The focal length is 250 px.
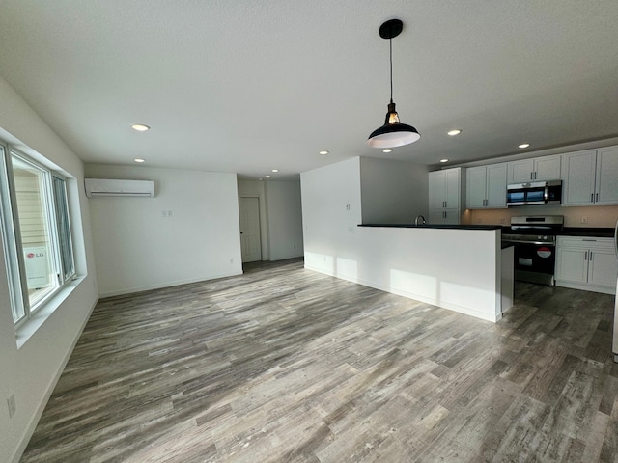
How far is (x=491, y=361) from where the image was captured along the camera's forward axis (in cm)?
234

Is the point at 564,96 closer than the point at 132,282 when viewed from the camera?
Yes

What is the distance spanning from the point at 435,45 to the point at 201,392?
3173 mm

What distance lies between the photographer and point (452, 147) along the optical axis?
4312 millimetres

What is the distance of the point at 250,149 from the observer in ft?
13.3

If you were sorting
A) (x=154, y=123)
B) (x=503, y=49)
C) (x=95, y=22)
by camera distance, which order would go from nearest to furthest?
(x=95, y=22) < (x=503, y=49) < (x=154, y=123)

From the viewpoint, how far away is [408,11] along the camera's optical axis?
132 centimetres

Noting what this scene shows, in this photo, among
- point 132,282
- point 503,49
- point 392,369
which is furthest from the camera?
point 132,282

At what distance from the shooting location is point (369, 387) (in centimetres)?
207

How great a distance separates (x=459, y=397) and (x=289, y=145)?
359 centimetres

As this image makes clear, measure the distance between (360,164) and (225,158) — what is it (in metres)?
2.59

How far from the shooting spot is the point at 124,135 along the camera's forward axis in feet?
10.4

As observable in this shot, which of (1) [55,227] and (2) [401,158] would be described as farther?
(2) [401,158]

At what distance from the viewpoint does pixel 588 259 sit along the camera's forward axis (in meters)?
4.00

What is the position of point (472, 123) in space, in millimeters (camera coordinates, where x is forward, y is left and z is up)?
(3148, -2094, 1377)

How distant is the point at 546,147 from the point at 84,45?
6.47 m

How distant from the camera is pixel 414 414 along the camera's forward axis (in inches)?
69.8

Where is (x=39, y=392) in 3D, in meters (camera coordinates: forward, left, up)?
(1.94, 2.12, -1.27)

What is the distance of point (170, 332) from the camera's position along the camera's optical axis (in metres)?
3.24

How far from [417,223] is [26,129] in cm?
502

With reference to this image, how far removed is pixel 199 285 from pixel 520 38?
5.95m

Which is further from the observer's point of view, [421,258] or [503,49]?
[421,258]

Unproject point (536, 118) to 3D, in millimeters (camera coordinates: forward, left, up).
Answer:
(2996, -2769, 1381)
